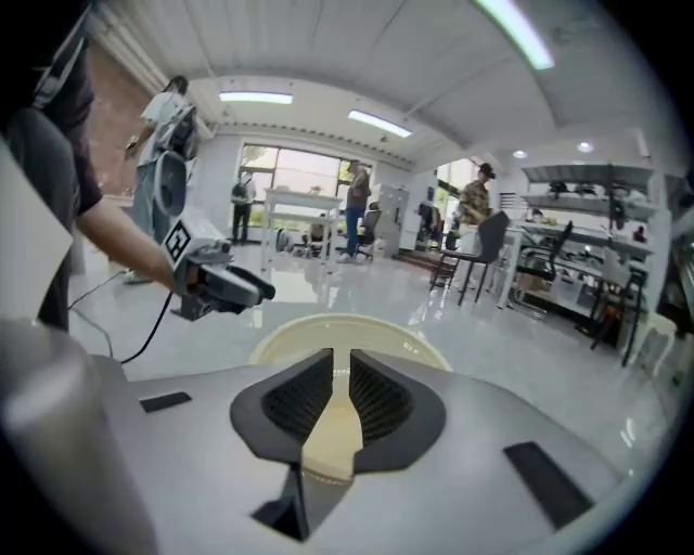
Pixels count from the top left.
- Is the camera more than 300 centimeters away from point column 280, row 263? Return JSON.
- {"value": false}
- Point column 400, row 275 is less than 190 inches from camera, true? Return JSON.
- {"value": true}
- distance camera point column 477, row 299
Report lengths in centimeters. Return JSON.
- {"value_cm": 134.4}
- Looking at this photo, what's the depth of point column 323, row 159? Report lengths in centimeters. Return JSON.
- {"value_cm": 401.2}
